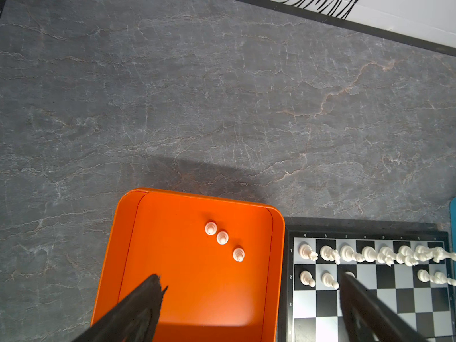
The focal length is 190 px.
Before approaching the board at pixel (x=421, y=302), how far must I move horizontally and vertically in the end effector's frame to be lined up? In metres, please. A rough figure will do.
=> 0.26 to the right, 0.20 down
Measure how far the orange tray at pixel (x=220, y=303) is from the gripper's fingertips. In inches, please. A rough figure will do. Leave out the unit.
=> 8
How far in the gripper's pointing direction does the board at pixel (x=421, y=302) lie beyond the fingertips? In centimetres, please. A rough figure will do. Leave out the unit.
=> 11
